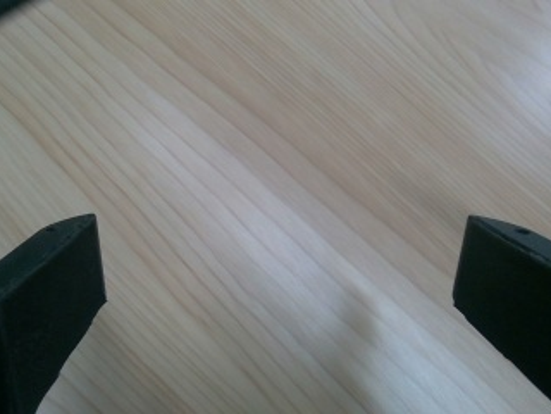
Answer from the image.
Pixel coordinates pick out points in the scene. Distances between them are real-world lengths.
* **point-to-point distance the spot at column 88, row 85–the spot at column 124, row 314:** 0.103 m
* **point-to-point distance the spot at column 319, row 62–the spot at column 140, row 314:** 0.135 m
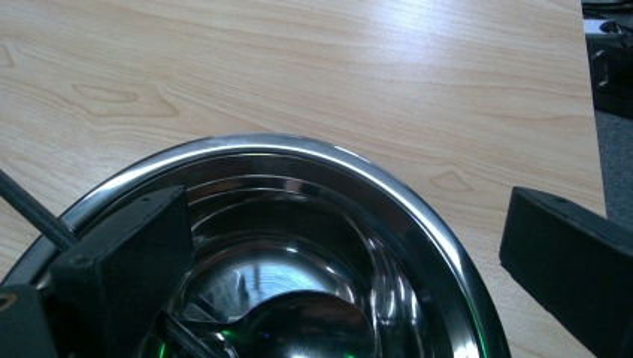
* **point-to-point distance the spot at column 270, row 57–the spot at column 375, row 284:** 0.142 m
* **point-to-point distance the spot at column 132, row 23–the spot at column 182, row 169:** 0.150 m
